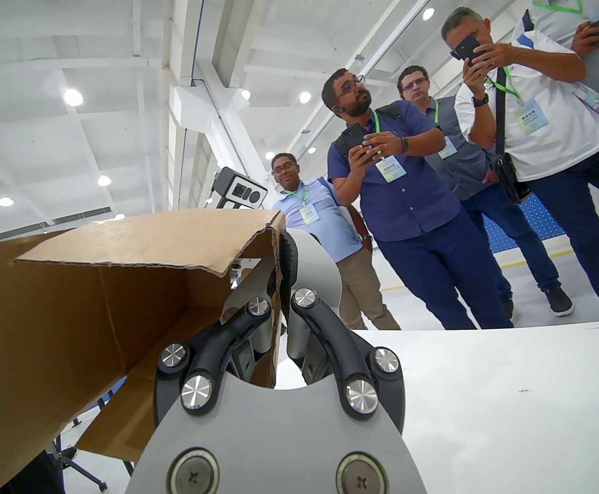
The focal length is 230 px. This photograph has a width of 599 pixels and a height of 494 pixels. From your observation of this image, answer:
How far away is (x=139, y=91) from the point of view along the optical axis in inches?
125.33

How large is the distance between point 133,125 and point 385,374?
4729 millimetres

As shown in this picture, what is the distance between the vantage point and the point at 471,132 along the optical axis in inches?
37.65

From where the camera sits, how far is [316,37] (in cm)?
328.6

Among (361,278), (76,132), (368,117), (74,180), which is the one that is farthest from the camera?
(74,180)

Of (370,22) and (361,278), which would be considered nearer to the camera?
(361,278)

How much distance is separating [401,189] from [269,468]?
1.140 meters

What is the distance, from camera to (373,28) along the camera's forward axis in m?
3.304

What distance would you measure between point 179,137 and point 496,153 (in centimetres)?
405.2

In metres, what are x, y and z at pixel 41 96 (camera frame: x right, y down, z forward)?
(-3.069, -1.850, 2.586)

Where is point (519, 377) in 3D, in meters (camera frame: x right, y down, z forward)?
(0.296, 0.171, 0.252)

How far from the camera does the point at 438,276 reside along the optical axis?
105.0cm

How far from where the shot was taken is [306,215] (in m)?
1.341

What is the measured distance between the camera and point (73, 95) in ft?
9.113

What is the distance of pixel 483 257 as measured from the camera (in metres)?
0.983

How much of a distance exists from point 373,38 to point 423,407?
4743mm

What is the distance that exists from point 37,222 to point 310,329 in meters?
6.312

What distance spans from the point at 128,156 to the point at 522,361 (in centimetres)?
520.1

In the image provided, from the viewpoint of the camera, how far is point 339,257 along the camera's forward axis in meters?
1.301

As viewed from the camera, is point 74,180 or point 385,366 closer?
point 385,366

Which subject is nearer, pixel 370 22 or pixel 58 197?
pixel 370 22

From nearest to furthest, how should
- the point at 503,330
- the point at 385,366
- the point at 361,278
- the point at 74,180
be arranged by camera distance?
the point at 385,366 < the point at 503,330 < the point at 361,278 < the point at 74,180

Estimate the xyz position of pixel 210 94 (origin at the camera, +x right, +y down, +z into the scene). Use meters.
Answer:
(-1.042, -2.035, 3.032)
